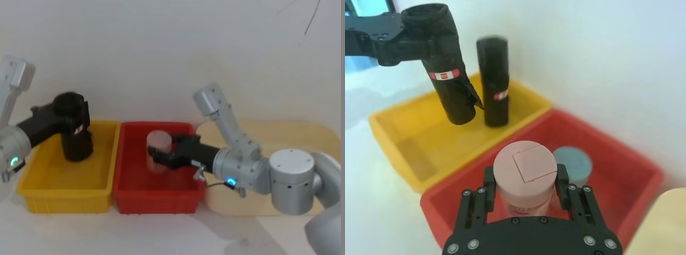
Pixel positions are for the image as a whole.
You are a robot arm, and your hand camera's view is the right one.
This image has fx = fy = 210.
How wide is the twin black roll at <493, 79>, for grasping purposes? I need it in centimeters. Round it. Digits only.
4
Of the two, the blue-lidded jar at <573, 164> and the twin black roll at <493, 79>, which is closest to the camera?
blue-lidded jar
What distance separates the twin black roll at <493, 79> from the pink-lidded jar at <522, 170>? I need it in centimeters. Round it. Digits only.
21
